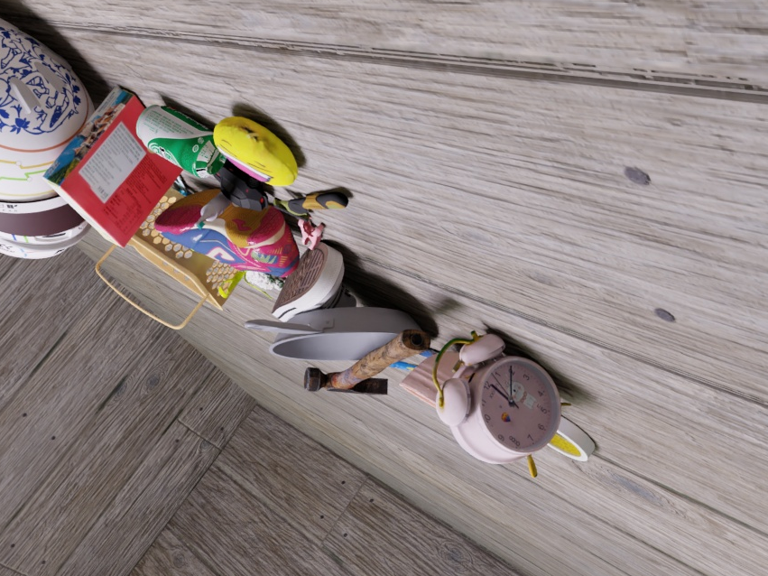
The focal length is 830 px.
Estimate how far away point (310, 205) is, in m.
0.856
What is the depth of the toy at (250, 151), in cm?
81.3
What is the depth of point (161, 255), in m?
1.129
